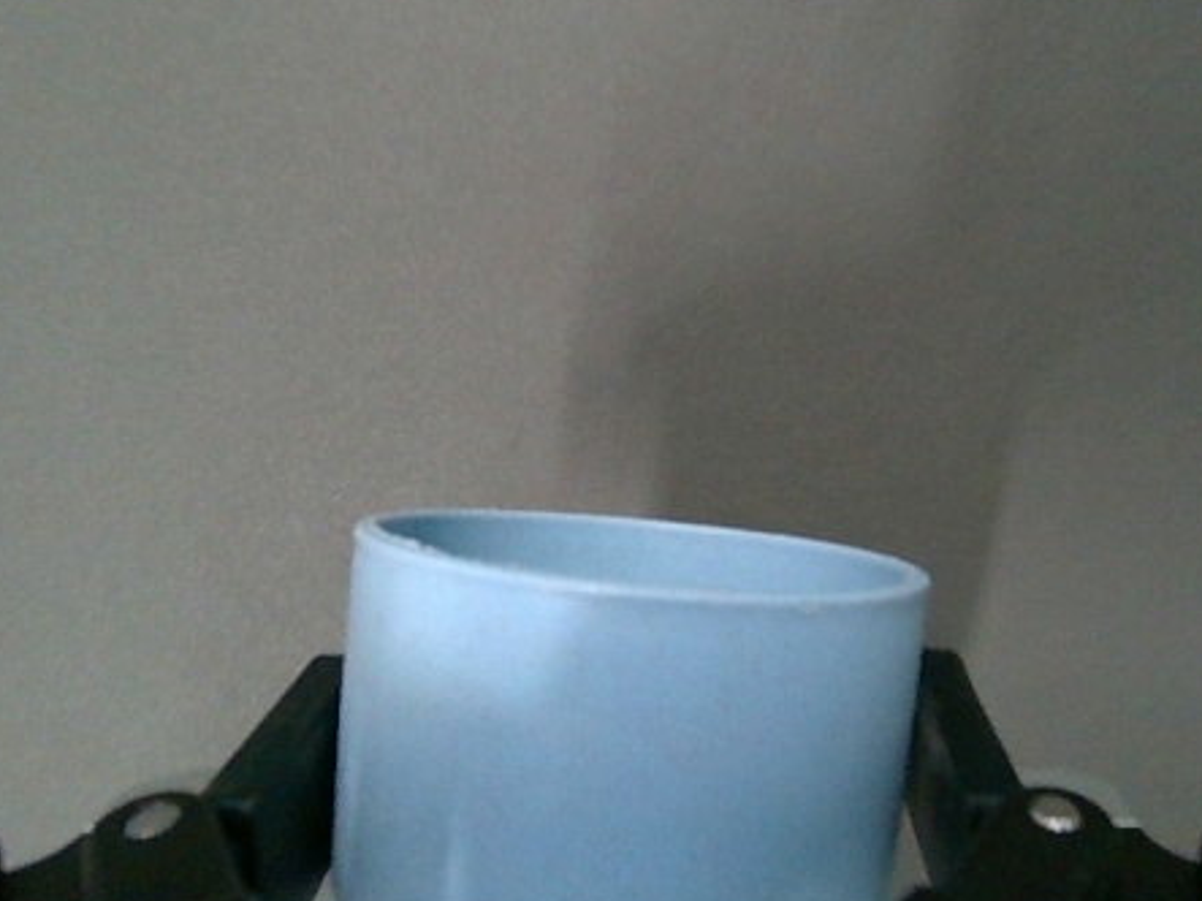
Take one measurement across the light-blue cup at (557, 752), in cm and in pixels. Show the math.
Physical size ≈ 6.8 cm
Edge pixels: (339, 740), (902, 771)
Size in the image = √((902 - 339)² + (771 - 740)²) = 564 px
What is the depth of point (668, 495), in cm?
23.8
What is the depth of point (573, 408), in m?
0.237
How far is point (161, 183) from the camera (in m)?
0.235
